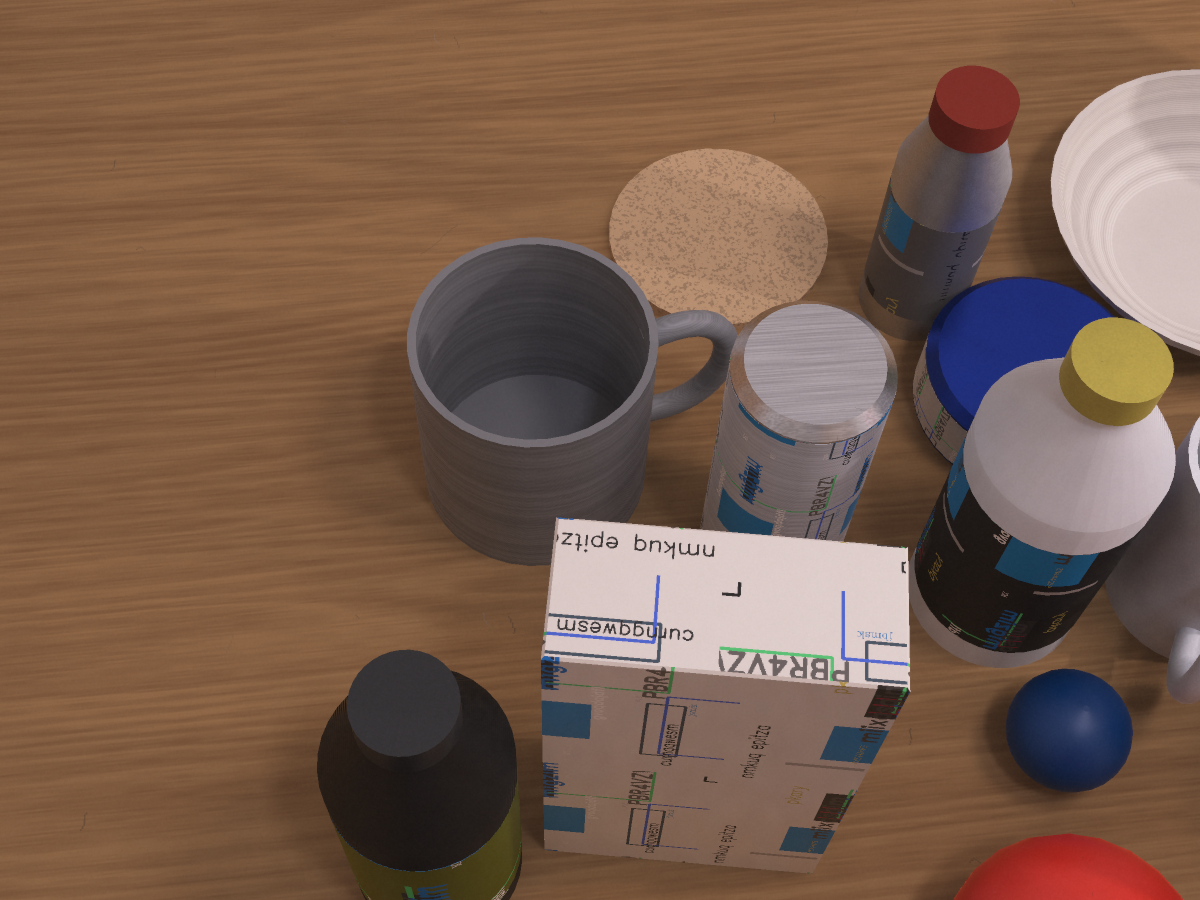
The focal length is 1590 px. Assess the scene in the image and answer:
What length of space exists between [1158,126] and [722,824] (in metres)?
0.386

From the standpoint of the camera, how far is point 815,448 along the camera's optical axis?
49.0cm

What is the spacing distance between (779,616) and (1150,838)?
0.233m

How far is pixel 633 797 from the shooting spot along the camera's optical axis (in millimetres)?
493

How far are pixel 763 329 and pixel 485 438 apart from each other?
100 mm

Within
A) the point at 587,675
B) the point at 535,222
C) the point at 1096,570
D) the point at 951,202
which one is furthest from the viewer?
the point at 535,222

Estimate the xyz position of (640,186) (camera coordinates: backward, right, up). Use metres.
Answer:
(-0.695, 0.018, 0.115)

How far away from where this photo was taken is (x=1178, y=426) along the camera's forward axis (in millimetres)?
645

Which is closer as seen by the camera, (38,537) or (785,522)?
(785,522)

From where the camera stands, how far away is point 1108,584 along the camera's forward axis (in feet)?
1.988

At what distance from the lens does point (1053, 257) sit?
686 millimetres

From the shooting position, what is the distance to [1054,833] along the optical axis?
1.840 ft

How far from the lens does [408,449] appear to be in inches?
24.85

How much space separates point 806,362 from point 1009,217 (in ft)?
0.796

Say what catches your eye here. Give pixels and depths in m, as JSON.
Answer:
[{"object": "box", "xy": [715, 690], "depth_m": 0.409}, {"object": "ball", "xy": [1069, 730], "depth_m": 0.537}]

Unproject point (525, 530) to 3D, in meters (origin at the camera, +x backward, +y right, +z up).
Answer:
(-0.581, -0.027, -0.029)

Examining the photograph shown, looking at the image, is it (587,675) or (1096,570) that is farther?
(1096,570)

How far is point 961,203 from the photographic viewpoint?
1.921 feet
